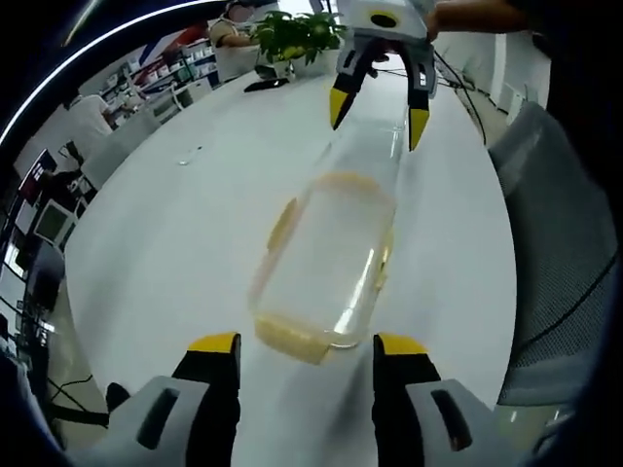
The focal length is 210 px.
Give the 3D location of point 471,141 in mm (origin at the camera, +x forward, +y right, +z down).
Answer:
(284, 331, -201)

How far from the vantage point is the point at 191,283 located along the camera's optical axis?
0.20 meters

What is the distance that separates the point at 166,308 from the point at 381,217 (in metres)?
0.27

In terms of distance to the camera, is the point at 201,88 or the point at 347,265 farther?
the point at 201,88

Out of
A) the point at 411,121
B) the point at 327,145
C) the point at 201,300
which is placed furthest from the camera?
the point at 327,145

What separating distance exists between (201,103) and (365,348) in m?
1.07

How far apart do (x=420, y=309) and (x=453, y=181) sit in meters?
0.19

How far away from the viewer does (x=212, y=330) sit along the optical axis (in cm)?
17.3

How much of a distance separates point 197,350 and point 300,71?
34.61 inches

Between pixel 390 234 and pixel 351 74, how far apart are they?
0.18 meters

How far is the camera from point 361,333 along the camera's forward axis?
156mm

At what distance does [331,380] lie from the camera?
0.14 m

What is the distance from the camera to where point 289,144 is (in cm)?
32.0

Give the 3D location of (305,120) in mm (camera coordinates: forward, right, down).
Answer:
(369, -8, -244)

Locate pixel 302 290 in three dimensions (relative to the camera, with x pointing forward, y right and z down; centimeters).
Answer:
(18.4, -0.6, 4.6)

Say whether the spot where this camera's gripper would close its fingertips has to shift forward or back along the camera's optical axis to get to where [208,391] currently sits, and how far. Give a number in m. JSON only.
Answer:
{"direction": "back", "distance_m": 0.072}

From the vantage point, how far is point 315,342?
15.7cm

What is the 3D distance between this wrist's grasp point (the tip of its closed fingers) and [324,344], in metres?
0.05

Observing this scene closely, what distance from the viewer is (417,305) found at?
0.16 metres

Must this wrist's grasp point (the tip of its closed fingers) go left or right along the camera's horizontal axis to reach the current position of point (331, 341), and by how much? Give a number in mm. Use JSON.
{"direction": "right", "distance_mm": 21}

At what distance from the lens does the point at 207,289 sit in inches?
7.79

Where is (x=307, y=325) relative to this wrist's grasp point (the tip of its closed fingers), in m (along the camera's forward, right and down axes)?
(0.042, 0.001, 0.022)

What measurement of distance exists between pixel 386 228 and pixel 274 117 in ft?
1.21

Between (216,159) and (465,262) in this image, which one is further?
(216,159)

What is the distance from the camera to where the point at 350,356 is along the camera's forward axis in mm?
147

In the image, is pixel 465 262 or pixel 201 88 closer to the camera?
pixel 465 262

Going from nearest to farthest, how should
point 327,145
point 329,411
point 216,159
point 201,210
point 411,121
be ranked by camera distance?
point 329,411 < point 411,121 < point 201,210 < point 327,145 < point 216,159
